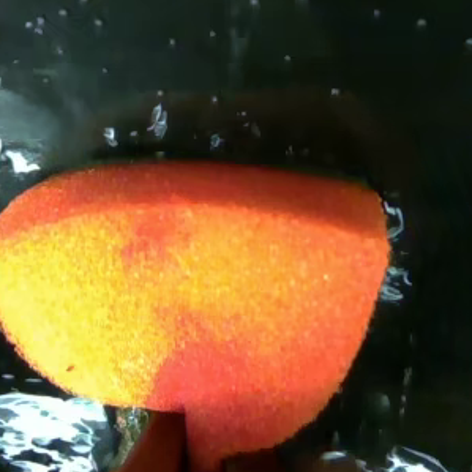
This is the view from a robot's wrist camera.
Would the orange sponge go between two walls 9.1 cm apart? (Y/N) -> Y.
